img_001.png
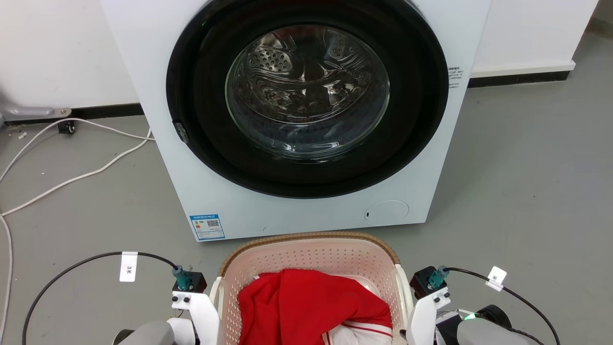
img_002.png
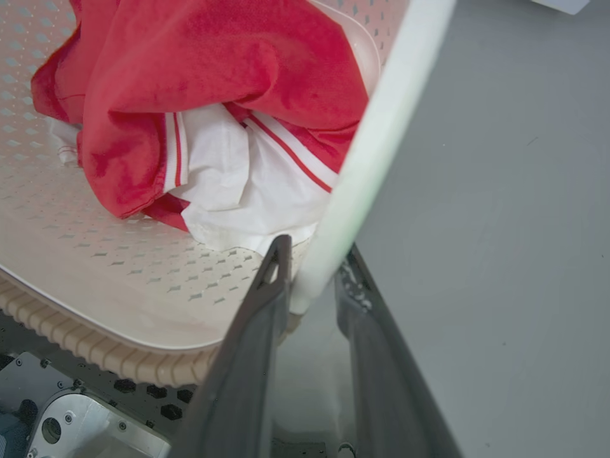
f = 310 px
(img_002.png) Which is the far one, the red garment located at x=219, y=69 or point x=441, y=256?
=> point x=441, y=256
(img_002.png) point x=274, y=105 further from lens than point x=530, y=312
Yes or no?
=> no
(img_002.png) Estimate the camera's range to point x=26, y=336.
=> 10.9 in
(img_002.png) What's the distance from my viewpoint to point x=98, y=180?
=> 8.2 in
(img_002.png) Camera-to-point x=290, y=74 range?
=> 7.6 in
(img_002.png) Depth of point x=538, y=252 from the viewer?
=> 17.0 in
